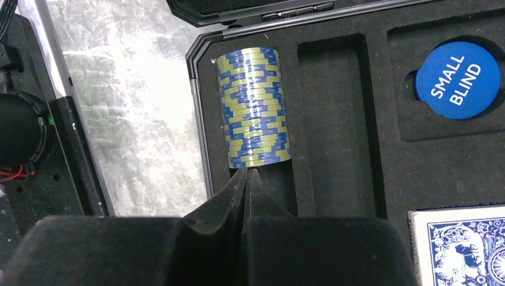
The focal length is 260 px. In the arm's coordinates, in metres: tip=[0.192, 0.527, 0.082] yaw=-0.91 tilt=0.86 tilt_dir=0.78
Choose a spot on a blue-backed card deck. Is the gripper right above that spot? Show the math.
Blue-backed card deck: at (458, 233)
Where the gripper would land: (262, 163)
Error right in the picture ≈ 0.117 m
Error up in the picture ≈ -0.032 m
Picture right, in the arm's axes = (cos(yaw), sin(yaw)) = (cos(-0.91), sin(-0.91)) = (0.614, -0.790)
Picture up, in the arm's axes = (-sin(yaw), cos(yaw)) = (0.790, 0.614)
Move = error right * picture right + error up * picture up = 0.117 * (0.614, -0.790) + (-0.032) * (0.790, 0.614) = (0.047, -0.112) m
Goal = tip + move = (0.192, 0.527) + (0.047, -0.112) = (0.239, 0.415) m
Distance to move = sqrt(0.047^2 + (-0.112)^2) = 0.121 m
Lined up (within 0.02 m)? 0.121 >= 0.02, so no
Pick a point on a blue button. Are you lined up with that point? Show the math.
Blue button: at (458, 77)
Where the gripper would land: (262, 163)
Error right in the picture ≈ 0.128 m
Error up in the picture ≈ 0.059 m
Picture right, in the arm's axes = (cos(yaw), sin(yaw)) = (cos(-0.91), sin(-0.91)) = (0.614, -0.790)
Picture up, in the arm's axes = (-sin(yaw), cos(yaw)) = (0.790, 0.614)
Move = error right * picture right + error up * picture up = 0.128 * (0.614, -0.790) + 0.059 * (0.790, 0.614) = (0.125, -0.065) m
Goal = tip + move = (0.192, 0.527) + (0.125, -0.065) = (0.317, 0.462) m
Distance to move = sqrt(0.125^2 + (-0.065)^2) = 0.141 m
Lined up (within 0.02 m)? 0.141 >= 0.02, so no
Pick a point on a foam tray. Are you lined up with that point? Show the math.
Foam tray: at (388, 160)
Where the gripper would land: (262, 163)
Error right in the picture ≈ 0.082 m
Error up in the picture ≈ 0.007 m
Picture right, in the arm's axes = (cos(yaw), sin(yaw)) = (cos(-0.91), sin(-0.91)) = (0.614, -0.790)
Picture up, in the arm's axes = (-sin(yaw), cos(yaw)) = (0.790, 0.614)
Move = error right * picture right + error up * picture up = 0.082 * (0.614, -0.790) + 0.007 * (0.790, 0.614) = (0.056, -0.060) m
Goal = tip + move = (0.192, 0.527) + (0.056, -0.060) = (0.248, 0.467) m
Distance to move = sqrt(0.056^2 + (-0.060)^2) = 0.082 m
Lined up (within 0.02 m)? 0.082 >= 0.02, so no
